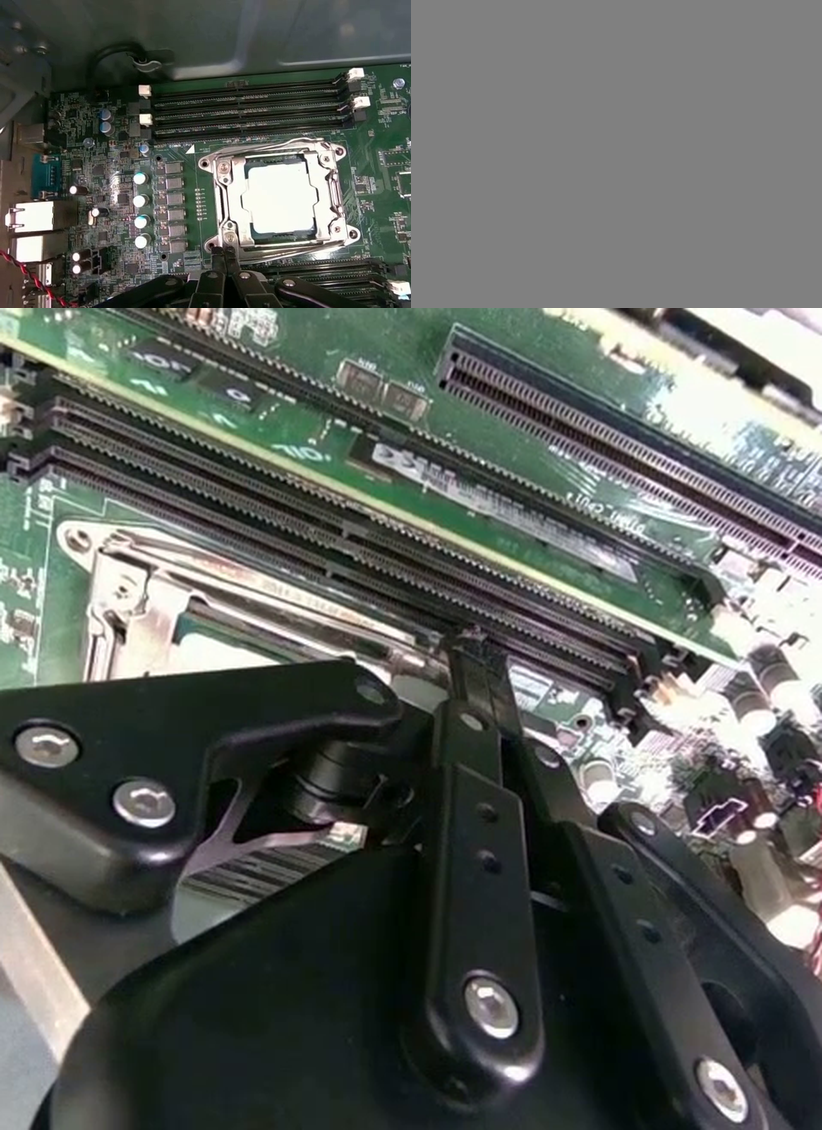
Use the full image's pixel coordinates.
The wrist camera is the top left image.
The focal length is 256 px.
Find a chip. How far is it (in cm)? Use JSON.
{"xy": [282, 196], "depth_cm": 16.5}
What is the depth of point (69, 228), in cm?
17.2
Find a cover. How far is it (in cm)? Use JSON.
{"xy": [236, 194], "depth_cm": 16.8}
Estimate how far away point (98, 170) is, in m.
0.179
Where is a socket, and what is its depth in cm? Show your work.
Pixel: (321, 232)
Edges: (215, 208), (341, 192)
Span in the image = √((341 − 215)² + (208 − 192)²) = 127 px
Actual span ≈ 8.3 cm
Distance = focal length × actual span ÷ span in the image = 256 × 8.3 ÷ 127 = 16.7 cm
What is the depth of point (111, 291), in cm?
16.5
